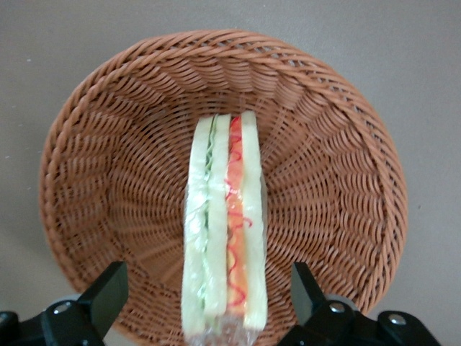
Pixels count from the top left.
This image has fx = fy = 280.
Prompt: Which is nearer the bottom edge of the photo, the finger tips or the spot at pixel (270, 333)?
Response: The spot at pixel (270, 333) is closer to the bottom edge than the finger tips.

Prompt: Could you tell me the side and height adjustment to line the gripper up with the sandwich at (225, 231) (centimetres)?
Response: Move 0.8 cm to the right and 1.8 cm up to align with the sandwich at (225, 231).

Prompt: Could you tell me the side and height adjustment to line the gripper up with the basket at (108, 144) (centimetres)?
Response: Move 9.7 cm to the left and 6.6 cm up to align with the basket at (108, 144).

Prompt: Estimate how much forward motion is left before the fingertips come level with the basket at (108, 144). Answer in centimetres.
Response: Close to 9.7 cm.

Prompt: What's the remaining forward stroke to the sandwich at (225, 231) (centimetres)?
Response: 1.1 cm from the fingertips.

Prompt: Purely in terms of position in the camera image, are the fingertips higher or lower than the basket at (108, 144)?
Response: In the camera image, the fingertips appear lower than the basket at (108, 144).

